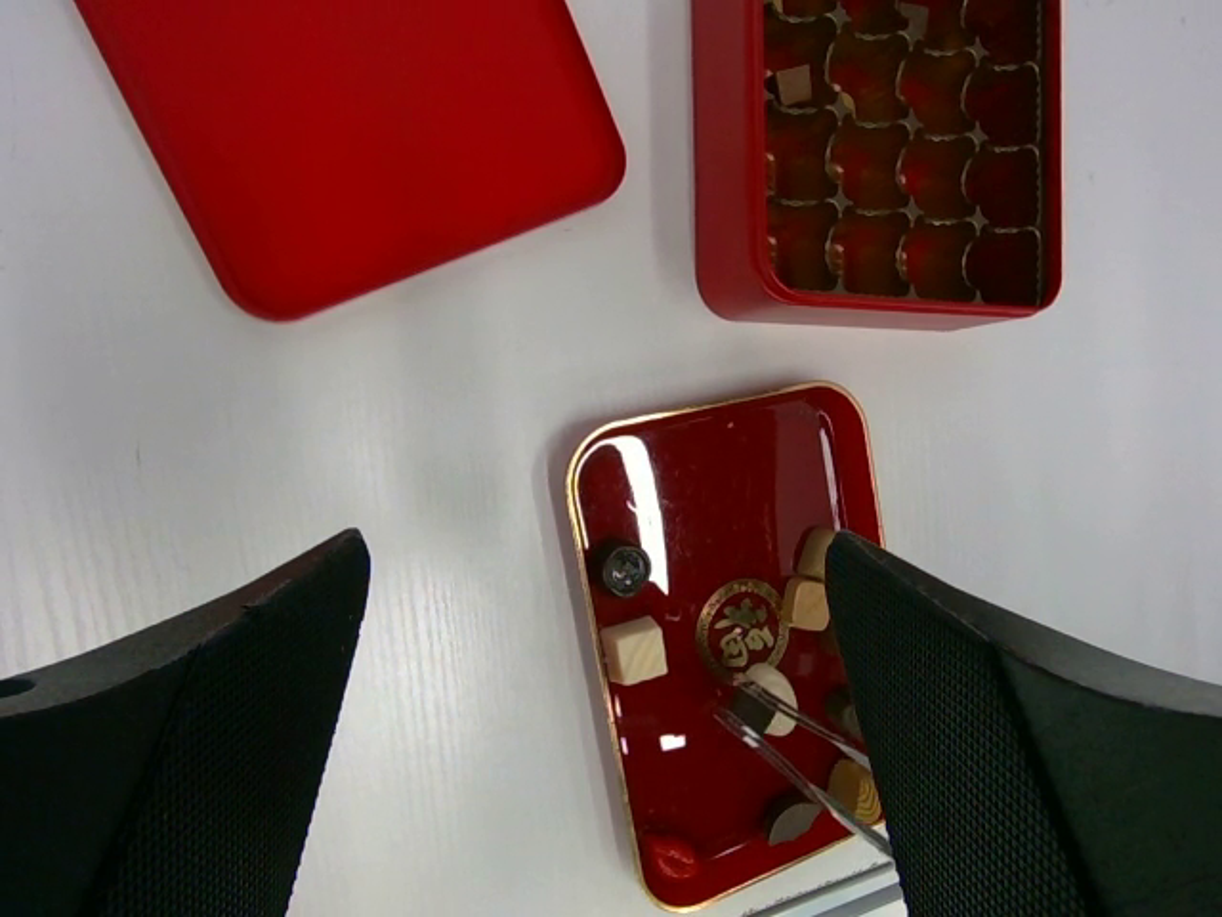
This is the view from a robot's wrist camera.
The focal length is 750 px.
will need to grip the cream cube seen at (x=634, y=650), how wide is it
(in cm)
2.9 centimetres.
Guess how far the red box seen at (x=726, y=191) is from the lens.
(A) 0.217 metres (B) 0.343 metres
B
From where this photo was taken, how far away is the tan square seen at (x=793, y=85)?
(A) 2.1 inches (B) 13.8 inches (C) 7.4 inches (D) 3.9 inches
B
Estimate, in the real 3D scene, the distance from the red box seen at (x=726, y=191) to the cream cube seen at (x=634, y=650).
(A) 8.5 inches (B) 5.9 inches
A
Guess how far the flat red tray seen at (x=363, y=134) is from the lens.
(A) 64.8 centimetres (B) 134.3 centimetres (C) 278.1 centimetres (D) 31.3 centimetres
D
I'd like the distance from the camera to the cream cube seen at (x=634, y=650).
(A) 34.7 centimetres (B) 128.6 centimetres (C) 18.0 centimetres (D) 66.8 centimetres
A
